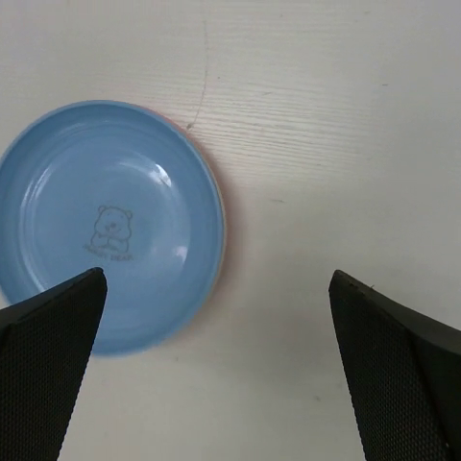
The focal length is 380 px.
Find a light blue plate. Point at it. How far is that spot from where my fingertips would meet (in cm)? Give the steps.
Where the fingertips would meet: pixel (216, 278), depth ≈ 14.9 cm
Light blue plate: pixel (103, 186), depth ≈ 32.7 cm
Ahead = object depth − fingertip depth = 32.7 − 14.9 = 17.8 cm
Right of the fingertips ≈ -10.7 cm
Down from the fingertips ≈ -6.0 cm
Distance = √(ahead² + right² + down²) = √(17.8² + (-10.7)² + (-6.0)²) = 21.6 cm
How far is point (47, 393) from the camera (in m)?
0.103
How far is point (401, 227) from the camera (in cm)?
30.6
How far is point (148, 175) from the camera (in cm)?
32.1
